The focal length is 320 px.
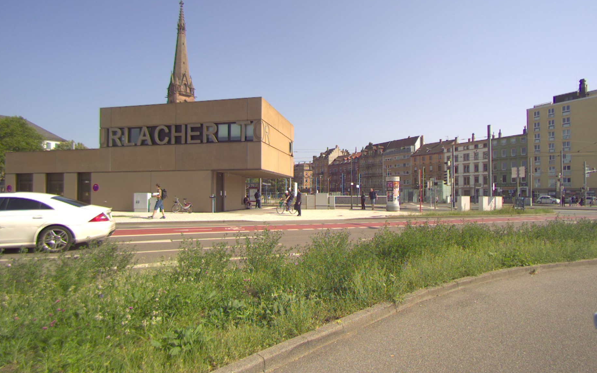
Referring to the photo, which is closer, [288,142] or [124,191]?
[124,191]

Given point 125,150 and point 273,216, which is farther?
point 125,150

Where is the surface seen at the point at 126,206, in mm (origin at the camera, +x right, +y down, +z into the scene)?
(-12599, 1415, 23362)

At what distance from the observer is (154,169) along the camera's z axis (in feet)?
75.2

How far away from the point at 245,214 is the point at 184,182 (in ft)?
18.7

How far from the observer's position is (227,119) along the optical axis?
864 inches

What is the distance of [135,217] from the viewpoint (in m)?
15.9

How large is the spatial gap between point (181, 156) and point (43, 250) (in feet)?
50.7

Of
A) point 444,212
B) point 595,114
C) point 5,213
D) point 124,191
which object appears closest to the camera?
point 5,213

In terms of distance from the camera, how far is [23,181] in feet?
84.9

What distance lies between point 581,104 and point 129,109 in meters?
91.3

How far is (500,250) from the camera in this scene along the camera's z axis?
6.26 m

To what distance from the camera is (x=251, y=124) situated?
70.0ft

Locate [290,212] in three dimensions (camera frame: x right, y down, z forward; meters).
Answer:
(-0.54, 1.74, 21.95)

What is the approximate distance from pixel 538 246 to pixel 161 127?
2297cm

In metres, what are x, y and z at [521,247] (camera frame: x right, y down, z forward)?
(4.54, 1.20, 6.49)

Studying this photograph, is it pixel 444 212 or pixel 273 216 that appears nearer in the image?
pixel 273 216

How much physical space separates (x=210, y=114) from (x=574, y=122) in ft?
284

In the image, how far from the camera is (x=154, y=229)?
11.7 meters

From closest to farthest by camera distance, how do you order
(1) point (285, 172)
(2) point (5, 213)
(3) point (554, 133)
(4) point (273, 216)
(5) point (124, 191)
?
(2) point (5, 213) → (4) point (273, 216) → (5) point (124, 191) → (1) point (285, 172) → (3) point (554, 133)

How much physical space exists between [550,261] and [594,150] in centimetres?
8792

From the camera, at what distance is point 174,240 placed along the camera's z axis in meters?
9.22

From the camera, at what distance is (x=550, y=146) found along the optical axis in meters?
77.0
